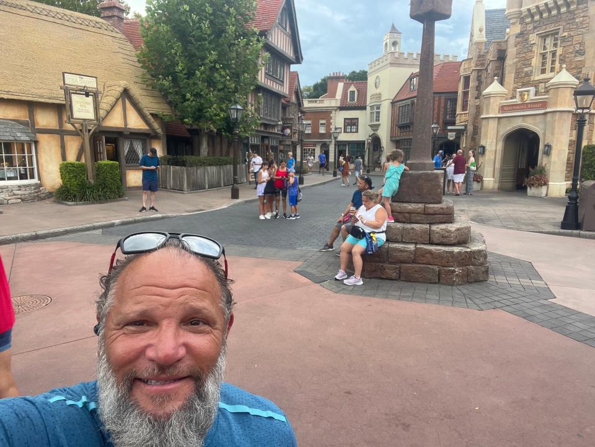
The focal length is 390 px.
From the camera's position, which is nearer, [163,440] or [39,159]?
[163,440]

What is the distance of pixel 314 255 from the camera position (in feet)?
25.1

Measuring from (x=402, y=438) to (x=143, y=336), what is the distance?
2.21 m

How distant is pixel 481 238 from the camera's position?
22.9 feet

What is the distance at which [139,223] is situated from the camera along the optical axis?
35.7 feet

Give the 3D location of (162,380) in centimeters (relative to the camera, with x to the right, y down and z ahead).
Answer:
(-40, 47, 117)

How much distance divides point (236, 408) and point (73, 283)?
5.42 m

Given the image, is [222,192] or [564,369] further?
[222,192]

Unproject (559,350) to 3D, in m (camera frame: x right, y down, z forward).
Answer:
(2.63, 1.27, 3.93)

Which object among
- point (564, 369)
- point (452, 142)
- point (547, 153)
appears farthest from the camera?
point (452, 142)

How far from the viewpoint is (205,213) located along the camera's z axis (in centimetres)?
1272

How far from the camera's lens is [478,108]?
2608 cm

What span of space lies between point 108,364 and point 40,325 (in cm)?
398

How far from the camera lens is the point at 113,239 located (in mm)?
8711

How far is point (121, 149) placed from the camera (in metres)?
16.2

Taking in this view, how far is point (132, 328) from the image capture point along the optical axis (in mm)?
1239

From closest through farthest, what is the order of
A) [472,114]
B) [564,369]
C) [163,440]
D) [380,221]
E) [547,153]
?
[163,440] < [564,369] < [380,221] < [547,153] < [472,114]

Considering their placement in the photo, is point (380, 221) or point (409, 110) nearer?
point (380, 221)

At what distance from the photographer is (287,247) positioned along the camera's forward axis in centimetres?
829

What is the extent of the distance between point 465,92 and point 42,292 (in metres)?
31.9

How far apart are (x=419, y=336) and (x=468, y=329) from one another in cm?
62

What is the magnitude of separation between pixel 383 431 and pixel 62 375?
273cm

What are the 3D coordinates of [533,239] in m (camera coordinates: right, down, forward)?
(5.61, 0.38, 9.32)
